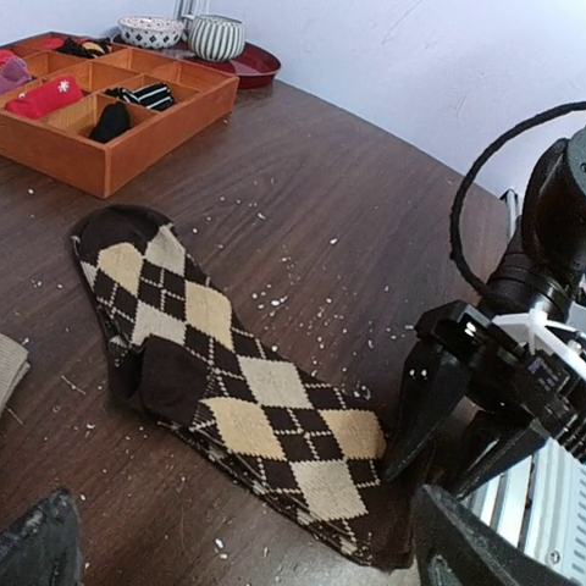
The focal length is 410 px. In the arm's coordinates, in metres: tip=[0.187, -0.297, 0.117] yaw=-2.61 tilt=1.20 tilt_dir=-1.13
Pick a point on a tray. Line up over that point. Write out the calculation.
Tray: pixel (51, 145)
Spot straight below the gripper: (196, 563)
Gap right in the picture: about -0.159 m
Gap up in the picture: about 0.285 m
Picture right, in the arm's axes = (cos(yaw), sin(yaw)) = (cos(-2.61), sin(-2.61)) = (-0.862, -0.507)
Picture up, in the arm's axes = (-sin(yaw), cos(yaw)) = (0.507, -0.862)
Move = gap right * picture right + gap up * picture up = -0.159 * (-0.862, -0.507) + 0.285 * (0.507, -0.862) = (0.282, -0.165) m
Target = tip + move = (0.187, -0.297) + (0.282, -0.165) = (0.469, -0.462) m
Distance to move = sqrt(0.282^2 + (-0.165)^2) = 0.327 m
Lined up already (within 0.02 m)? 0.327 >= 0.02, so no
